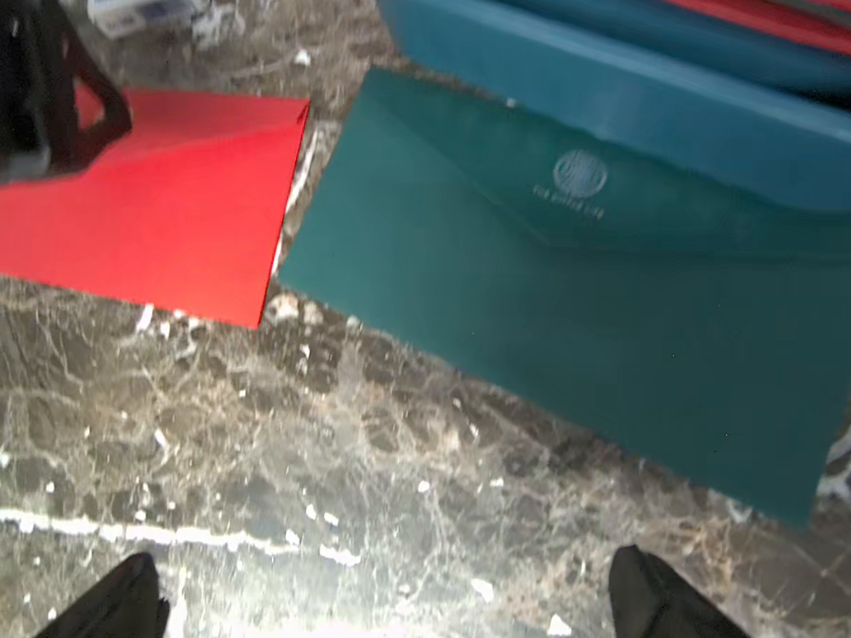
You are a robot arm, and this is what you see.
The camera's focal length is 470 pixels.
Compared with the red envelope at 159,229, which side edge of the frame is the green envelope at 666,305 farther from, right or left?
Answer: left
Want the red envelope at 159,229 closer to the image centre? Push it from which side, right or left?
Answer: left
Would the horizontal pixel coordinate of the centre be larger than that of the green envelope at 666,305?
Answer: no
